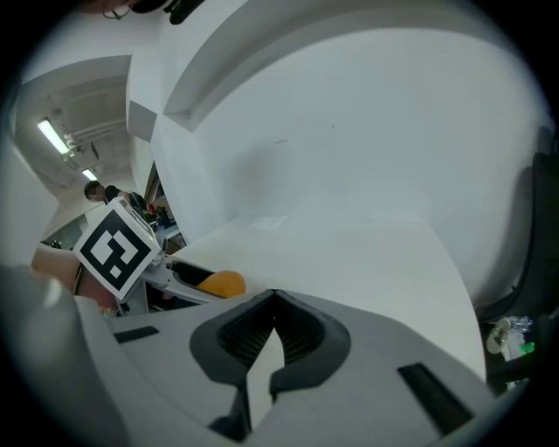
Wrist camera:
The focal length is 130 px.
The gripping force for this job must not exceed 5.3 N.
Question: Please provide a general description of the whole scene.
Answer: The photo shows a wide-angle view over a gripper facing a plain white surface and white walls. A cube bearing a black and white square marker is on the left, with a rounded object near it. Beyond it, a person and ceiling lights are visible in a room in the background.

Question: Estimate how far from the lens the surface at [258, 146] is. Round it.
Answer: 0.46 m.

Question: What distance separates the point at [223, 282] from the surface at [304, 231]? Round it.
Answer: Around 0.27 m, point to point.

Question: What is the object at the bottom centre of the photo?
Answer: A pair of black gripper fingers

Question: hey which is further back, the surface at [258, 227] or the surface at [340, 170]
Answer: The more distant is the surface at [258, 227].

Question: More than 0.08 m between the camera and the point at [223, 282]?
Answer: Yep.

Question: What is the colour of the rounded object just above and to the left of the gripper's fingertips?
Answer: The rounded object is orange.

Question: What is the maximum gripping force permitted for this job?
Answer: 5.3 N

